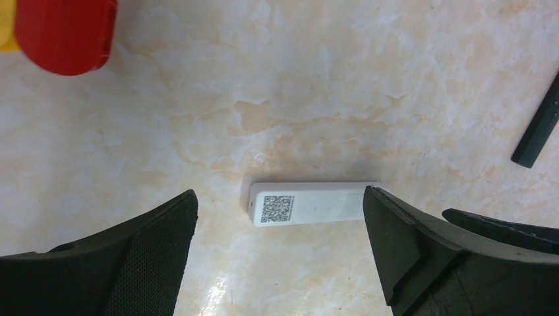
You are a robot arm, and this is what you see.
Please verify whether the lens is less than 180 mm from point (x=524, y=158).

no

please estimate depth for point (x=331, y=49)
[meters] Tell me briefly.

Looking through the camera, point (x=331, y=49) is about 0.246 m away.

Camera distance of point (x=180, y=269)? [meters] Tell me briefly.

Looking through the camera, point (x=180, y=269) is about 0.123 m away.

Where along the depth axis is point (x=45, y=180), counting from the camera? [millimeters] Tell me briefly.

Along the camera's viewing axis, point (x=45, y=180) is 196 mm out.

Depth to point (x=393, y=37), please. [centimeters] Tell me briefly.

From the viewpoint of this photo, point (x=393, y=37) is 26.6 cm away.

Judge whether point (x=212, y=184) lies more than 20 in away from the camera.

no

